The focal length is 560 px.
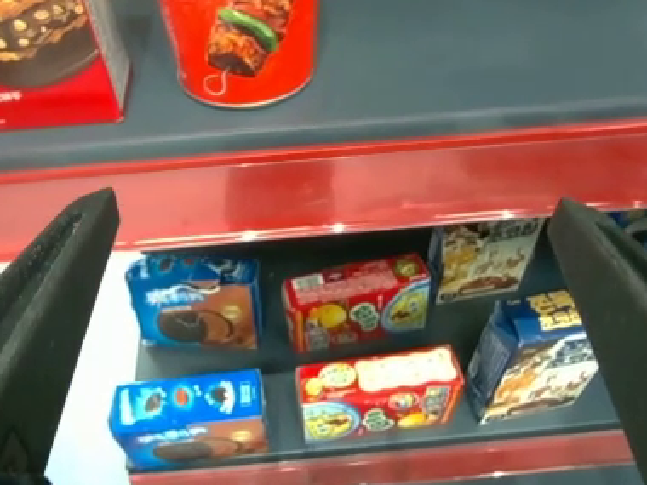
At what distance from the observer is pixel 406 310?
21.82 inches

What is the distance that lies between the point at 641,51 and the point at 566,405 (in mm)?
381

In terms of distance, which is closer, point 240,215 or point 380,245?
point 240,215

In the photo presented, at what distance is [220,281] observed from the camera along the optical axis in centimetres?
50.9

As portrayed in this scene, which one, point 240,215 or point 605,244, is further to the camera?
point 240,215

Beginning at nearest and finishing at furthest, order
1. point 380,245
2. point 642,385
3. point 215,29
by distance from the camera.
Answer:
point 642,385
point 215,29
point 380,245

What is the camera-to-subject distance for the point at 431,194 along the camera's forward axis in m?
0.25

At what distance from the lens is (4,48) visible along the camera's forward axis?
21.9 centimetres

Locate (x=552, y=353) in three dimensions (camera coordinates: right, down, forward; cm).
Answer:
(18.3, 8.9, 45.8)

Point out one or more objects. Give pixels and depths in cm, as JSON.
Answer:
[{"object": "red can", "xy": [239, 17], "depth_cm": 22.2}]

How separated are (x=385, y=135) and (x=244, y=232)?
7.4 centimetres

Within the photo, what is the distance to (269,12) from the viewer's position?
0.22m

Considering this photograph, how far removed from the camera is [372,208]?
24.9 cm

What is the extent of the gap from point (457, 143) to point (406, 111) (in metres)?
0.03

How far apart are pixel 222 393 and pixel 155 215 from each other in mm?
257

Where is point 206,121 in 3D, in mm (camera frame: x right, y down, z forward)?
(-52, -54, 244)

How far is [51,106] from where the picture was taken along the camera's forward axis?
0.784 ft

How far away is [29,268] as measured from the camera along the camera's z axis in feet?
0.31
